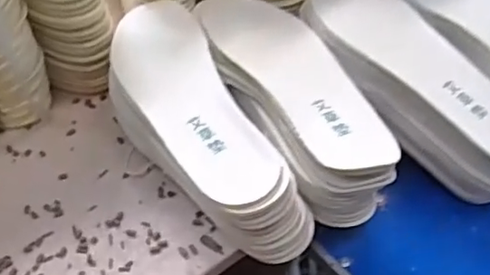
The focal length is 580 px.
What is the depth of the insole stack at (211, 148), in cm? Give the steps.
Edges: (126, 13), (282, 263)
Real span ~ 25.6 cm
Span in pixels = sqrt((282 - 126)**2 + (263 - 13)**2) = 295 px
Distance from the camera = focal length * real span / span in pixels = 580 * 25.6 / 295 = 50.3 cm
